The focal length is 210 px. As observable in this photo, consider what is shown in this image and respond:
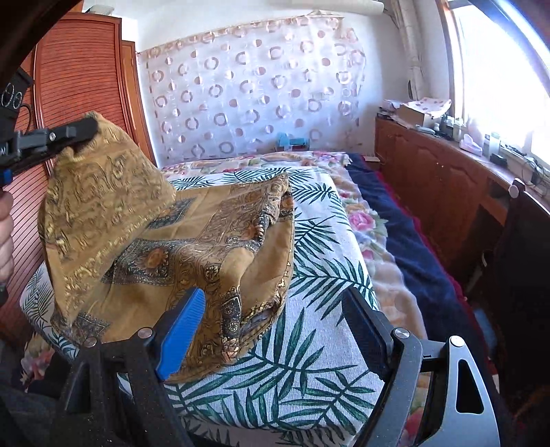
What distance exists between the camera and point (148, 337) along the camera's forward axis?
0.218 feet

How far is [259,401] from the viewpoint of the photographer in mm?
132

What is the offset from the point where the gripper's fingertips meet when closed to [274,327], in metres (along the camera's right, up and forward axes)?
(0.000, -0.050, 0.059)

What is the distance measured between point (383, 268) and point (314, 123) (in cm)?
177.3

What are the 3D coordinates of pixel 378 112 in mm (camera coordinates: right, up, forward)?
(1052, 1228, 1692)

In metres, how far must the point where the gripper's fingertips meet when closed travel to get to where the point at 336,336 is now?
0.09

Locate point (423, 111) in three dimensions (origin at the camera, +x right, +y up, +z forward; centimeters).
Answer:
(114.8, 94.8, 112.5)

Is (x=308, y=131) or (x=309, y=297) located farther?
(x=308, y=131)

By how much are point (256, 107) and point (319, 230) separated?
1975 mm

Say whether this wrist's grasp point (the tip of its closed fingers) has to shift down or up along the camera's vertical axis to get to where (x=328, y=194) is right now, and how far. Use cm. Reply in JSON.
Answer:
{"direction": "up", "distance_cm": 11.0}

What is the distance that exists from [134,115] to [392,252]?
253.9 cm

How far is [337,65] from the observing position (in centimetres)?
147.2

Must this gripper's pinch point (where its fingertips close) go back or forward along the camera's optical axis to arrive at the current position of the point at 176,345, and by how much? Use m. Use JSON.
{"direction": "back", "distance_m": 0.056}

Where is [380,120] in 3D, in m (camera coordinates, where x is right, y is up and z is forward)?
(1.041, 1.116, 1.669)

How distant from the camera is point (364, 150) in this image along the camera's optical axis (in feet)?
6.46

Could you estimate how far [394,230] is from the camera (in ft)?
2.26

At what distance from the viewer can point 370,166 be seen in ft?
3.96

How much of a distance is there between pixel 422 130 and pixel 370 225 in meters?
1.11

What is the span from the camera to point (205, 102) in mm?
1771

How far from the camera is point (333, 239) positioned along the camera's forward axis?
0.911 feet

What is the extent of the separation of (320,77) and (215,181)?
1847mm

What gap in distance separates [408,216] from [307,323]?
2.501ft

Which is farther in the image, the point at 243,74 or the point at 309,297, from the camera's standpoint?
the point at 243,74

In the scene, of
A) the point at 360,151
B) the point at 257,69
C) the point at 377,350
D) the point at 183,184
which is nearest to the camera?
the point at 377,350

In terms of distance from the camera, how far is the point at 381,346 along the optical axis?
0.217ft

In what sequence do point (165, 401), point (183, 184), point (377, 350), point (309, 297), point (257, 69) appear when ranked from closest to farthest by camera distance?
point (165, 401) < point (377, 350) < point (309, 297) < point (183, 184) < point (257, 69)

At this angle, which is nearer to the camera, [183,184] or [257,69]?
[183,184]
